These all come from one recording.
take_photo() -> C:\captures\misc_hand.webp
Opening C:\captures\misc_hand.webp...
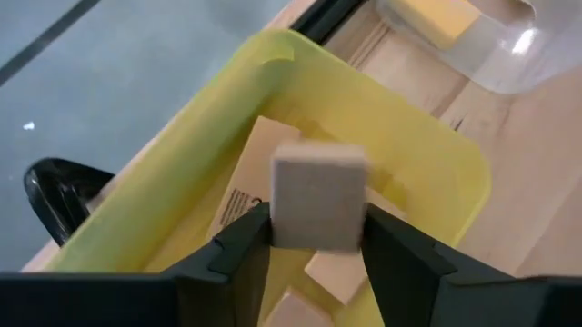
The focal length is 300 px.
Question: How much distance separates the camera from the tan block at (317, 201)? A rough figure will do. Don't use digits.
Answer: nine centimetres

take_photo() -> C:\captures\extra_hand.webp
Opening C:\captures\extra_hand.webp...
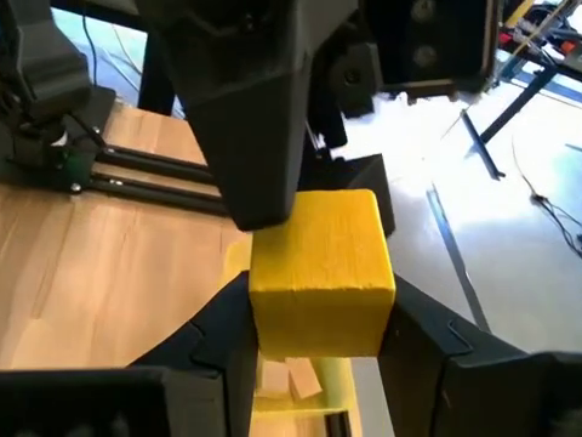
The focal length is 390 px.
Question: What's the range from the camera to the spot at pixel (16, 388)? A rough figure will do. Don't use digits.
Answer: three centimetres

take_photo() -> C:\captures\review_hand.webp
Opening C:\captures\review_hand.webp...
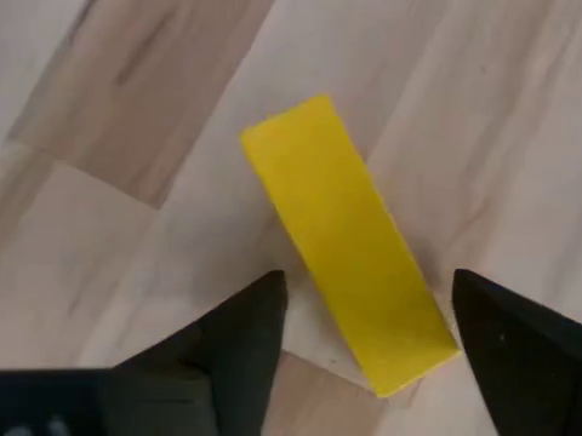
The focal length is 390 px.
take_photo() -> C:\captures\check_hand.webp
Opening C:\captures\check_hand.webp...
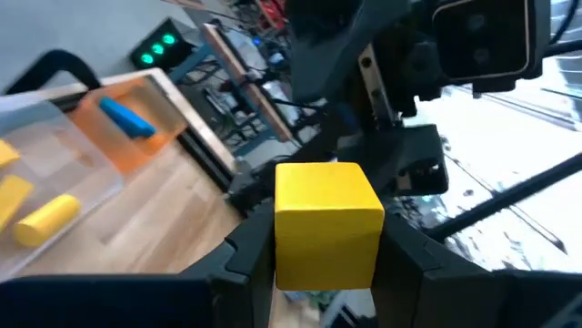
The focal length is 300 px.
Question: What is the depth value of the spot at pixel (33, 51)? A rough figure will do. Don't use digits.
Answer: one hundred fifty-seven centimetres

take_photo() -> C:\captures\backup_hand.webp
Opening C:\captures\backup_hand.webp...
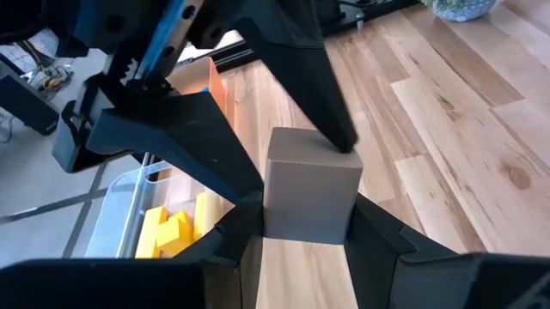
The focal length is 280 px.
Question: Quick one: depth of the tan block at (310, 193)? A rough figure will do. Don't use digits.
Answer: nine centimetres

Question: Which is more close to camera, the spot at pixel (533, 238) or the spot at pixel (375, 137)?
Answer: the spot at pixel (533, 238)

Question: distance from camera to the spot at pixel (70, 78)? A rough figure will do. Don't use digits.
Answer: three hundred sixty-five centimetres

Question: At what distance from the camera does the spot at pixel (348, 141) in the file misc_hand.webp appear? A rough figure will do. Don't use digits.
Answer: nineteen centimetres

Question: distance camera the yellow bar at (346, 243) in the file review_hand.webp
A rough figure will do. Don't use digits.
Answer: nine centimetres

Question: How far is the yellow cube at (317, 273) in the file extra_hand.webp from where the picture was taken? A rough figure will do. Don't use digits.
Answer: nine centimetres

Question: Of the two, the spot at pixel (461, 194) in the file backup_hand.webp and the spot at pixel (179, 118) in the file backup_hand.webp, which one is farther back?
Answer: the spot at pixel (461, 194) in the file backup_hand.webp

